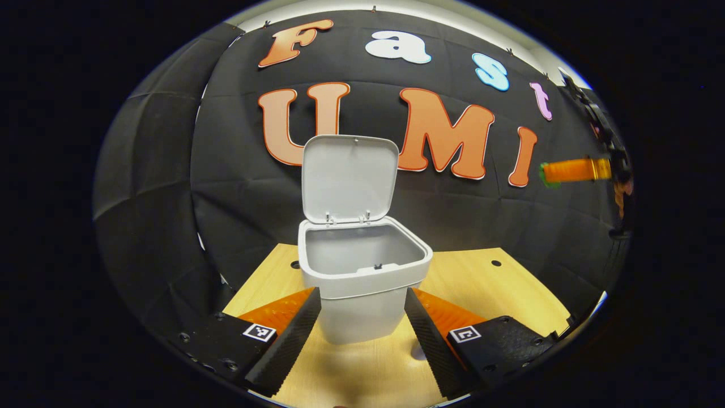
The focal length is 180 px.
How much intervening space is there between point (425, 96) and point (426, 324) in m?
0.635

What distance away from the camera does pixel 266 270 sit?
59.0 cm

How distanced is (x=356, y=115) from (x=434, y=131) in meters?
0.253

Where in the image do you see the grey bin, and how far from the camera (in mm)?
(362, 283), 236 mm

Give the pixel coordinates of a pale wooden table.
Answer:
(510, 283)

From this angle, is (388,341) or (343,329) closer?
(343,329)

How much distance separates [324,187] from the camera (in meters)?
0.374

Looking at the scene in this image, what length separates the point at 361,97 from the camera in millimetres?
453

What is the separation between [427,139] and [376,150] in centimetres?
25.5

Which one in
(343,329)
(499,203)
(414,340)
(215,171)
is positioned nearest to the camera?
(343,329)

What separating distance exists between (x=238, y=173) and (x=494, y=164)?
975 mm

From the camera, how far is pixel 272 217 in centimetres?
65.0

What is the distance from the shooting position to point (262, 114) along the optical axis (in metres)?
0.474

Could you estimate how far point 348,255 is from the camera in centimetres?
47.3

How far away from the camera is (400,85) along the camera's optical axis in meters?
0.436

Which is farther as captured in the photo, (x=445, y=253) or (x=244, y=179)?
(x=445, y=253)

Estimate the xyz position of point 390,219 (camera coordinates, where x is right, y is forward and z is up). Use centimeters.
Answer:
(6.9, 44.3, -2.5)

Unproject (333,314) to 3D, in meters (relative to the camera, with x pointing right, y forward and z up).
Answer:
(-0.048, 0.257, -0.198)

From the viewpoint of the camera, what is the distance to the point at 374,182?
407 millimetres
